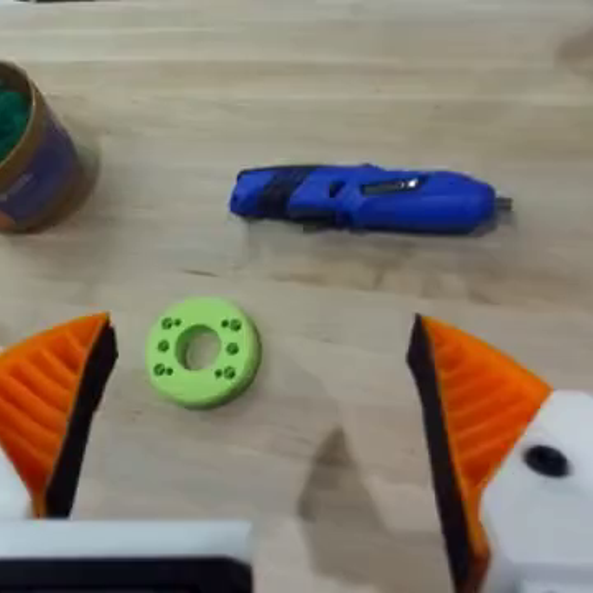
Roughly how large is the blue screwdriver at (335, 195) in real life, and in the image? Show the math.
Real size ~ 21.9 cm
Endpoints: (233, 191), (511, 204)
Size in pixels = sqrt((511 - 233)**2 + (204 - 191)**2) = 278 px
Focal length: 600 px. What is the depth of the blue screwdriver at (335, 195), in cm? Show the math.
Depth = focal length * real size / size in pixels = 600 * 21.9 / 278 = 47.3 cm
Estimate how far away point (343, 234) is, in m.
0.50
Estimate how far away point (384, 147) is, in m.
0.52
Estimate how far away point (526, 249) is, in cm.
45.3
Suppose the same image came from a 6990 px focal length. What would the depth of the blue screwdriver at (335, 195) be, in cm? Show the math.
Depth = focal length * real size / size in pixels = 6990 * 21.9 / 278 = 550.7 cm
